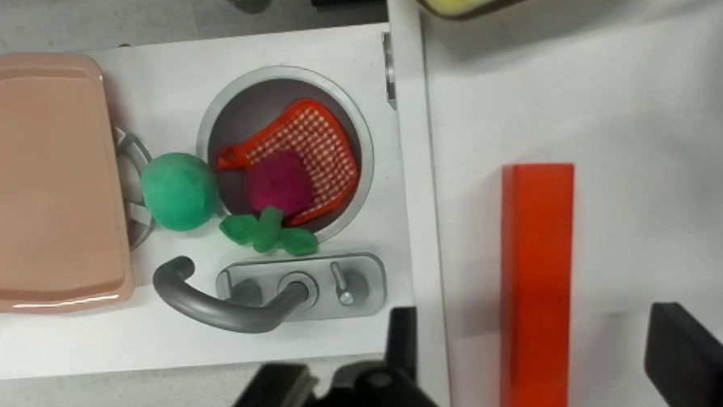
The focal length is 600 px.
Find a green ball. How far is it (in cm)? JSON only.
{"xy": [179, 184], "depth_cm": 49.7}
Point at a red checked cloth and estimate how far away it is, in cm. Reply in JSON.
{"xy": [305, 132], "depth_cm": 57.5}
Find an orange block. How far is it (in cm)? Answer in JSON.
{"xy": [536, 184], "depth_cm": 15.2}
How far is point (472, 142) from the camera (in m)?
0.174
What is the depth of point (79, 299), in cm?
53.6
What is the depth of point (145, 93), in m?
0.533
